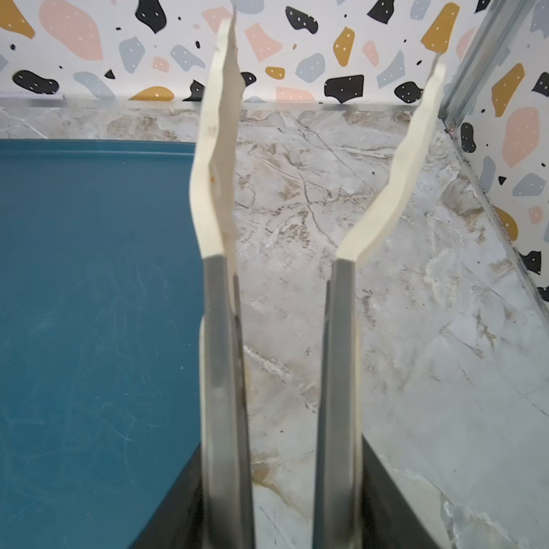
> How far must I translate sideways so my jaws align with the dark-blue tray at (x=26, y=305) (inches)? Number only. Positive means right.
-7.9
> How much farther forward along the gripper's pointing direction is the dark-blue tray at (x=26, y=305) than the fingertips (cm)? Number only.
14.5
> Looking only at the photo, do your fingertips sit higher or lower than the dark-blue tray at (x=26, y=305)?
lower
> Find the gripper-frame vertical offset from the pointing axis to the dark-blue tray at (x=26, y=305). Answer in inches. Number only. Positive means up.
-1.7
